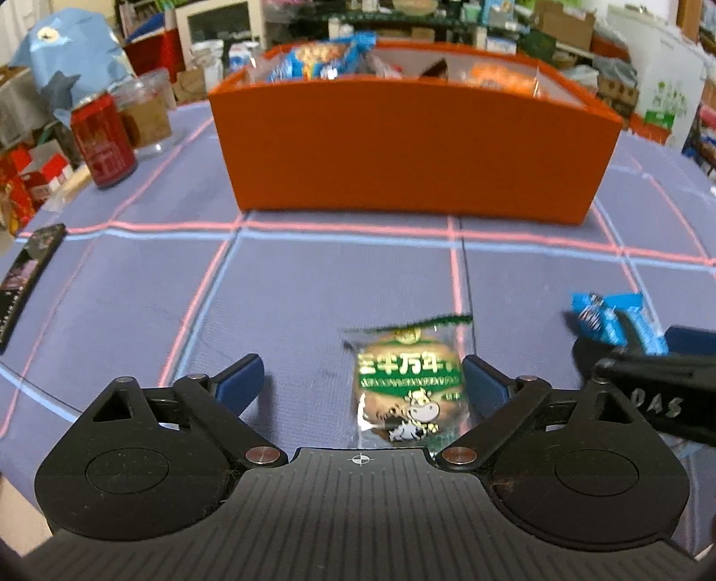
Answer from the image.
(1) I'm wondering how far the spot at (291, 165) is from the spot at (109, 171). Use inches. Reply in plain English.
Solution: approx 10.3 in
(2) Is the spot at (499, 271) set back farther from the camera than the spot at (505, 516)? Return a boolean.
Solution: true
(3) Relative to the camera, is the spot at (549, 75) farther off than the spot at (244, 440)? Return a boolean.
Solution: true
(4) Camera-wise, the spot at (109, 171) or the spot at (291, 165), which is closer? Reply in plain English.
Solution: Should be the spot at (291, 165).
